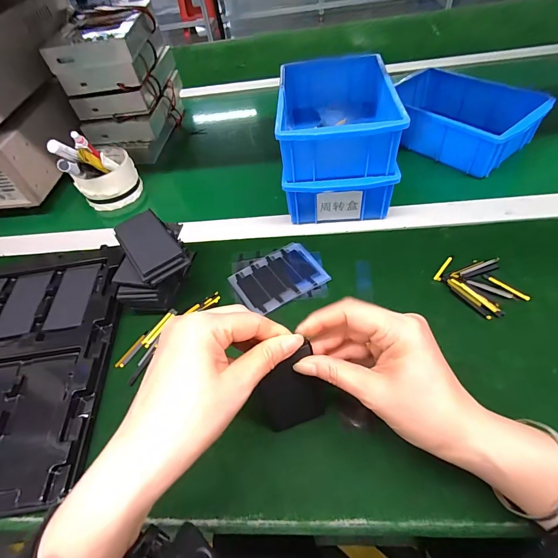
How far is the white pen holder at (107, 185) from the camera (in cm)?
50.6
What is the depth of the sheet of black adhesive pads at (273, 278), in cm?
38.6
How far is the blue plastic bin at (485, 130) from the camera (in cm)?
49.9
